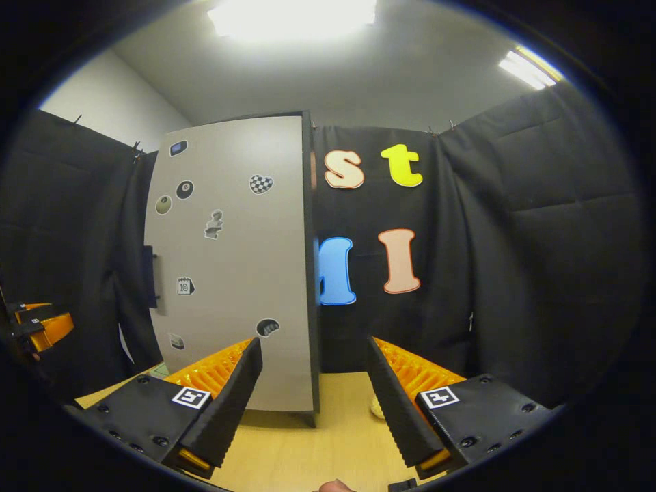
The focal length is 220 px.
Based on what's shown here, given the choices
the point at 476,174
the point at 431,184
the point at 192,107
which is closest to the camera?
the point at 476,174

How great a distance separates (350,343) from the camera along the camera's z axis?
866 mm

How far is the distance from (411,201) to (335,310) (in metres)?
0.649

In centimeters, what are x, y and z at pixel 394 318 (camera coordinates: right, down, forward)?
(29.5, 35.7, 87.8)

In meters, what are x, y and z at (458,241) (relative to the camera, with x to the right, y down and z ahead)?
(0.582, -0.026, 0.849)

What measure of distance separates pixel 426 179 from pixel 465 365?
3.408 feet

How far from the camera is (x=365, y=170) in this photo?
0.980 metres

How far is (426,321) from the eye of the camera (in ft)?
2.856

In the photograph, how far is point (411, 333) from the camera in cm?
86.9

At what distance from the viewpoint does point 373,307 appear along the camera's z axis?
0.883m

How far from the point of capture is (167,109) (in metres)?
1.319

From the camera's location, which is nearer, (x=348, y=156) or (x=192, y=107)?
(x=348, y=156)

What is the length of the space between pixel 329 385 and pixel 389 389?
2.381ft

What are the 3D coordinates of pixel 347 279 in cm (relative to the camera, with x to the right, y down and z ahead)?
(8.0, 15.1, 87.2)

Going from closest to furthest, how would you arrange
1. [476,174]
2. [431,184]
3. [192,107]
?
[476,174], [431,184], [192,107]

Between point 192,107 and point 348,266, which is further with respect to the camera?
point 192,107

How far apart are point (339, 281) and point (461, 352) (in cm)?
71.7

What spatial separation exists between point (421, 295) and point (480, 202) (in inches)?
21.06

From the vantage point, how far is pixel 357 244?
3.001 feet

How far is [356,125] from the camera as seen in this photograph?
3.384 ft

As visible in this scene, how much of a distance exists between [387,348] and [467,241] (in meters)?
0.895

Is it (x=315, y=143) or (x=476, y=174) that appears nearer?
(x=476, y=174)

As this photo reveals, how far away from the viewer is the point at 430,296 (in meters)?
0.880
